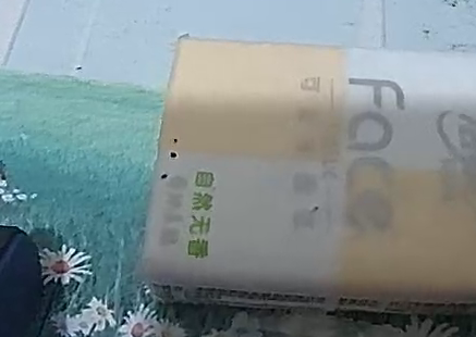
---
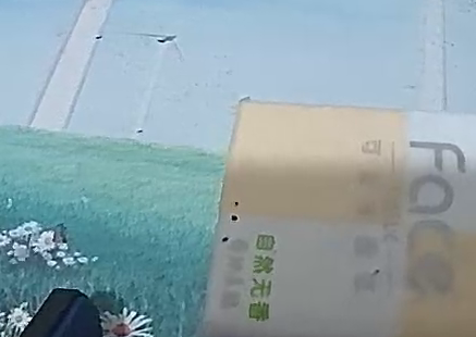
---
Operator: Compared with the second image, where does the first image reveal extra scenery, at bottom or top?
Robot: Bottom.
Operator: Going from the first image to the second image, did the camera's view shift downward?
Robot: No.
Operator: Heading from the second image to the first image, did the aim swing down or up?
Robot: Down.
